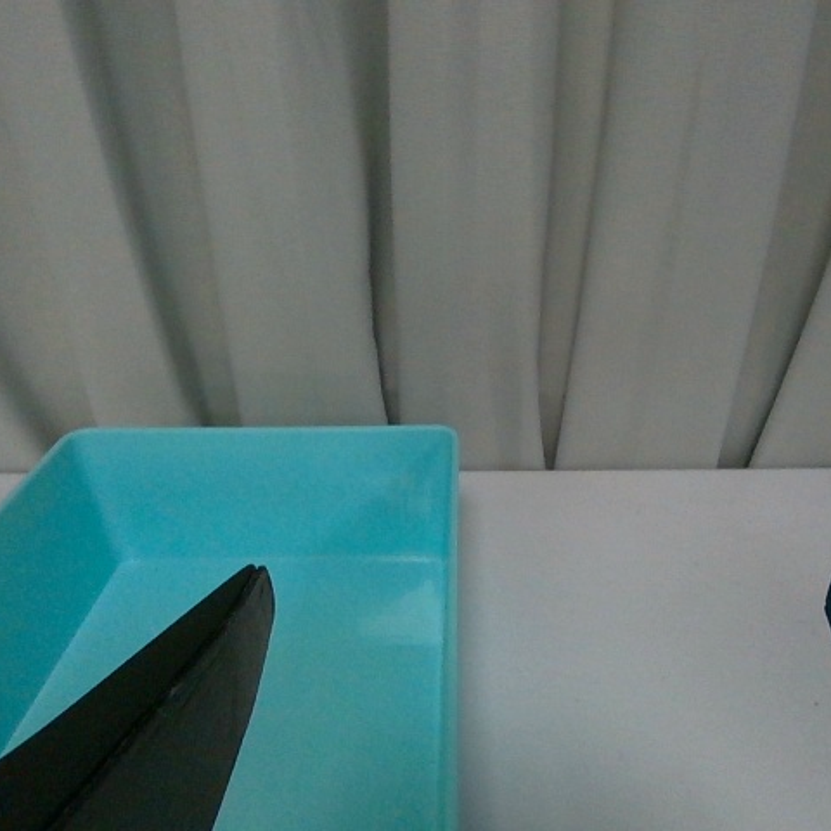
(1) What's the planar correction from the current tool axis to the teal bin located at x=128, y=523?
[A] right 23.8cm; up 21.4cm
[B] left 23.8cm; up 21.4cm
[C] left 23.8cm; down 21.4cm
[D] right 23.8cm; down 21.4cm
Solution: [C] left 23.8cm; down 21.4cm
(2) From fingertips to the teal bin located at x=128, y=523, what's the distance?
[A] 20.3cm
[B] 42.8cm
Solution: [B] 42.8cm
